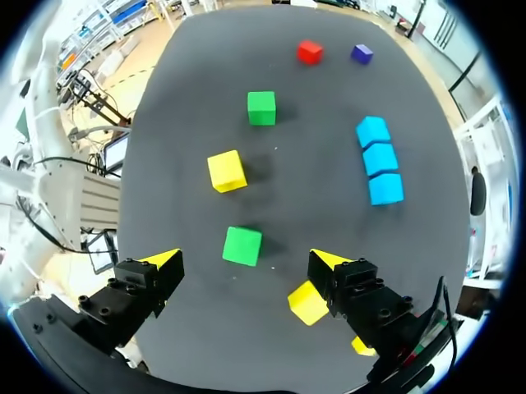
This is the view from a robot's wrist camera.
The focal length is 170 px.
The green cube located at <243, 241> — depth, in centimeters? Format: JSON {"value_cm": 14.3}
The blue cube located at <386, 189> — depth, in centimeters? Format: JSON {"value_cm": 13.9}
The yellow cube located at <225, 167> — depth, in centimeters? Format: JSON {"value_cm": 15.8}
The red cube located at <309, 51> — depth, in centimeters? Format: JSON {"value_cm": 18.9}
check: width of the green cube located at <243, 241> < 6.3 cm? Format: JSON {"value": true}
